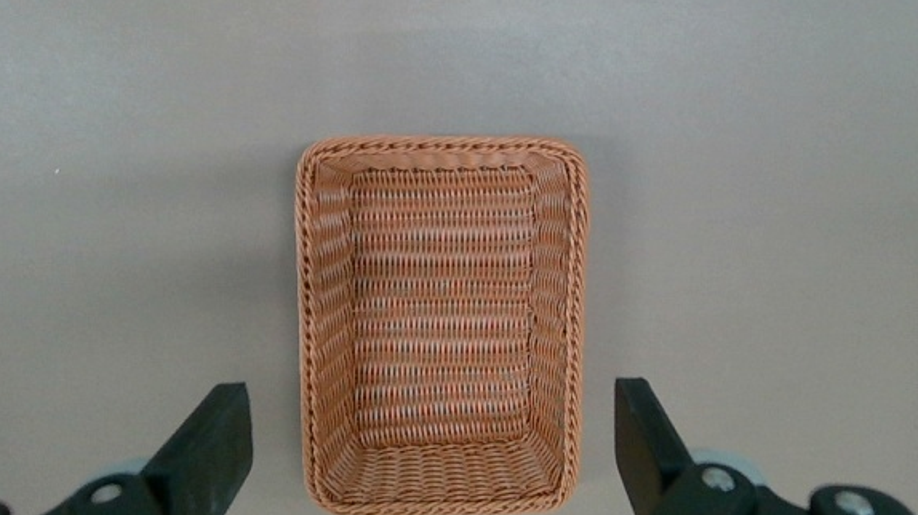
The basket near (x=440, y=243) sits 56.9 centimeters from the camera.
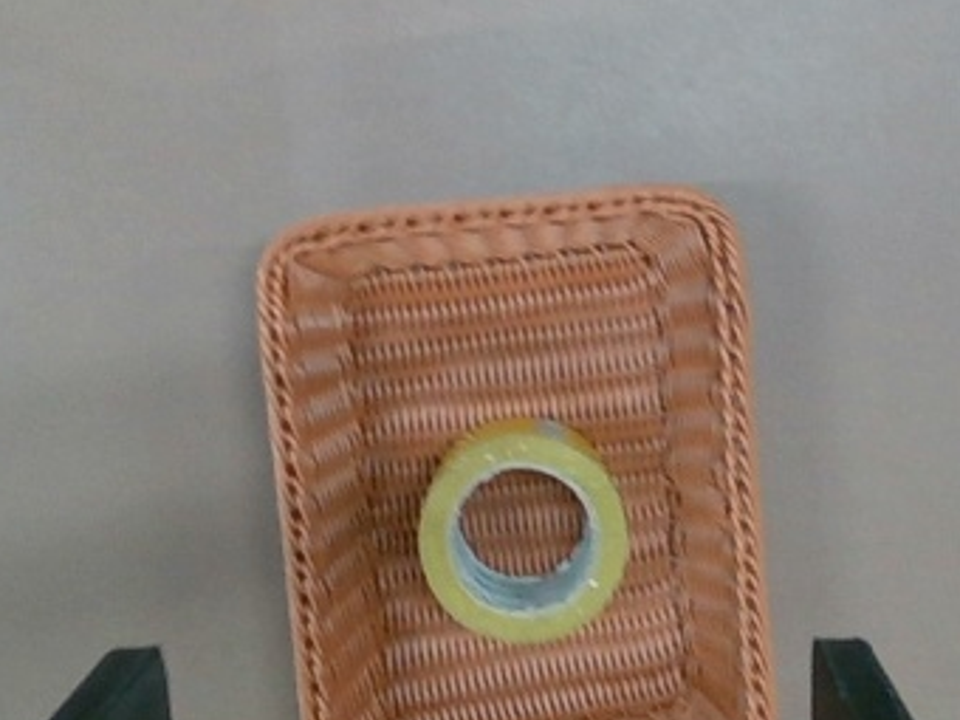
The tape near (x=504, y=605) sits 58.0 centimeters from the camera.
